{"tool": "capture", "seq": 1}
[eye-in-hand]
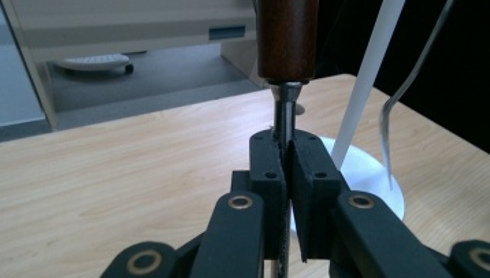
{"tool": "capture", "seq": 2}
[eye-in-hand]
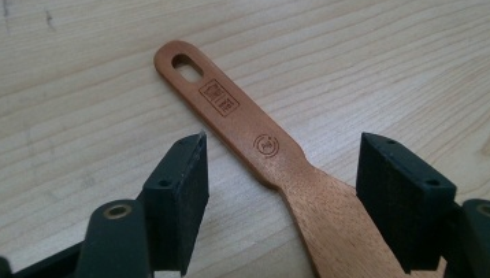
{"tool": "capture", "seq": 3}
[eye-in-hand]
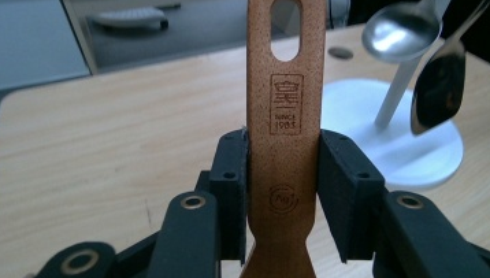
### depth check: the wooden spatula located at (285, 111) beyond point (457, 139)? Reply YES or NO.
NO

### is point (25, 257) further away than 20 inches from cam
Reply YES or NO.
NO

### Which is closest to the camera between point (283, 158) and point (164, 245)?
Looks like point (164, 245).

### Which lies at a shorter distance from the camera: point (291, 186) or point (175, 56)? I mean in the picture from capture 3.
Point (291, 186) is the nearer one.

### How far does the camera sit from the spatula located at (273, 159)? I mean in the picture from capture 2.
I'd estimate 5.3 inches.

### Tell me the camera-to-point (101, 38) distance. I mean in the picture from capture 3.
It's roughly 68.8 inches from the lens.

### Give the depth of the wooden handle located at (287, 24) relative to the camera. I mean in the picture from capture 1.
That's 3.5 inches.

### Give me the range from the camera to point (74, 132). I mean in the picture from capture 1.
About 18.6 inches.

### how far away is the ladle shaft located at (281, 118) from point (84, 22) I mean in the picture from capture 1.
I'd say 55.0 inches.

